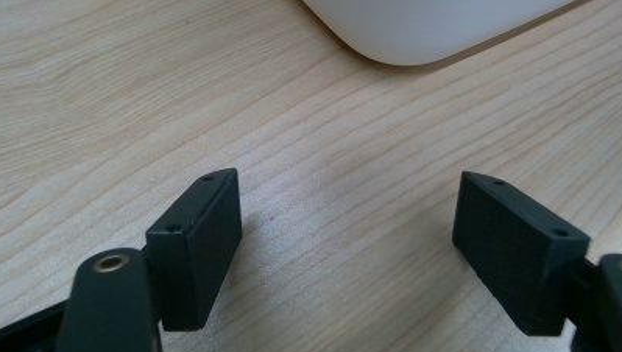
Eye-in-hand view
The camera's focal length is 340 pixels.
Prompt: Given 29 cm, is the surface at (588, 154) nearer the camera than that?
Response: yes

